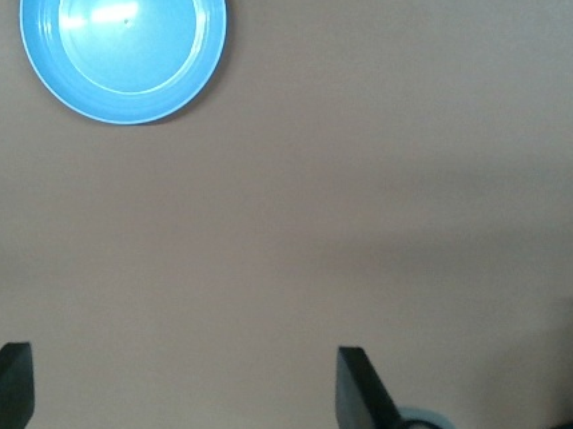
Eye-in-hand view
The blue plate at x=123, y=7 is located 42 centimetres from the end effector's fingertips.
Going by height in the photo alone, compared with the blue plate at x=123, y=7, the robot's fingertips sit lower.
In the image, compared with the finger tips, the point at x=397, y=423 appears lower.
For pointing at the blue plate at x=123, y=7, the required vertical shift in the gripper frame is up.
